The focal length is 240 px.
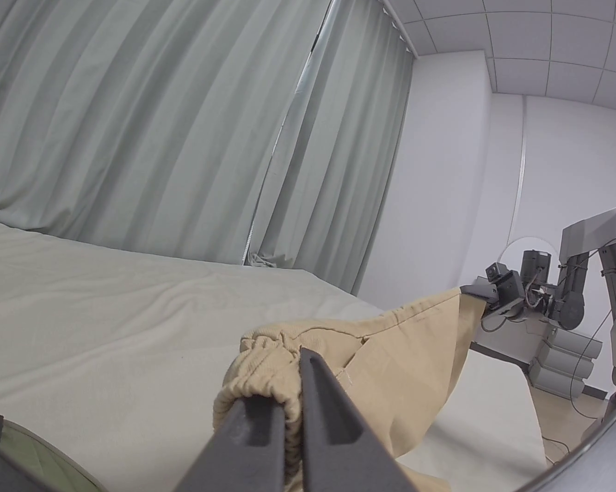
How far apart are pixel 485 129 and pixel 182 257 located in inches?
113.88

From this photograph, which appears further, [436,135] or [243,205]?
[436,135]

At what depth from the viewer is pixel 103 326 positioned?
1.253ft

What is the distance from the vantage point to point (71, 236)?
0.694 meters

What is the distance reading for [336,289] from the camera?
58.83 inches

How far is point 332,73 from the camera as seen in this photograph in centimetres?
136.1

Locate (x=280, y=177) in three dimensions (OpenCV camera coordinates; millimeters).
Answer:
(-157, -402, 1368)

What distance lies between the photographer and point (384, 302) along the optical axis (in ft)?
7.244

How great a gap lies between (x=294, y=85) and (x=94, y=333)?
1481mm

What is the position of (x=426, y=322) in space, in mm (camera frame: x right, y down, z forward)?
(141, 92, 265)

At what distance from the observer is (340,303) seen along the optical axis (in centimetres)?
121.9

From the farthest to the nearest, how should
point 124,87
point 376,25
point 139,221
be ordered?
point 376,25 → point 139,221 → point 124,87

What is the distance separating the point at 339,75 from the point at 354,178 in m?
0.778

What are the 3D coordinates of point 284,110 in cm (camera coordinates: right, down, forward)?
(-12.8, -77.8, 124.9)

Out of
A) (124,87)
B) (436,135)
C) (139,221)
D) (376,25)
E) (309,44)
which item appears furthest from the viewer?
(436,135)

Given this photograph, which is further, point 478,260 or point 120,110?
point 478,260

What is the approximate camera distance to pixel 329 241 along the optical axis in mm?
1902

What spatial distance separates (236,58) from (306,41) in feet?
1.835

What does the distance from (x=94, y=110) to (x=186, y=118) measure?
1.286 feet

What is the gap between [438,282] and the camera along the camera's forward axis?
2018 mm

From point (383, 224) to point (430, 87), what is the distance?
1.583m

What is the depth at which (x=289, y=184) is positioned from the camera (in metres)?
1.434

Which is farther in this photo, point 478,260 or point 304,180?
point 478,260
